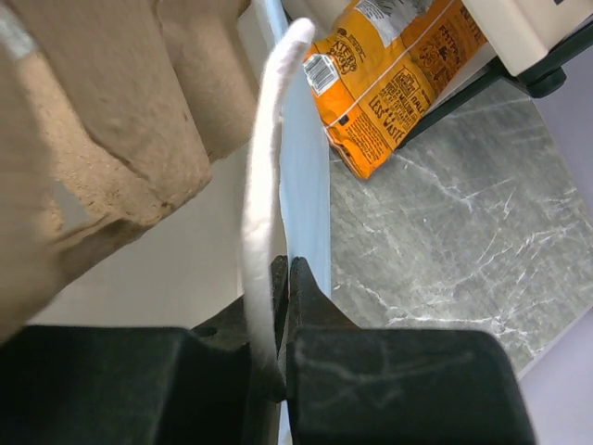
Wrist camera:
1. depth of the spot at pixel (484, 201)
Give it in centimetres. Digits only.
52.5
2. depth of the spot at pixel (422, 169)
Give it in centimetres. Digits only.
49.9
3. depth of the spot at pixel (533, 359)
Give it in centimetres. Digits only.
53.1
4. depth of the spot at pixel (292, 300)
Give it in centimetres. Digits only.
10.0
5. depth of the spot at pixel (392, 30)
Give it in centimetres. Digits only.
41.9
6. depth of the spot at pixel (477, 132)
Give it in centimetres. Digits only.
53.0
